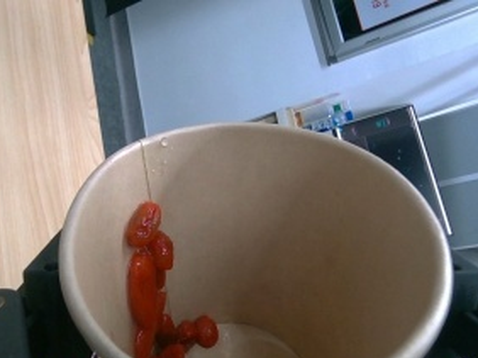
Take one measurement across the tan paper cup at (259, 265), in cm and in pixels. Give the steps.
True size ≈ 7.0 cm
Edge pixels: (60, 265), (450, 265)
Size in the image = 450 - 60 = 390 px
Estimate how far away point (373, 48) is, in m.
1.29
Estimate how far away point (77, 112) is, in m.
0.47
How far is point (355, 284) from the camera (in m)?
0.09
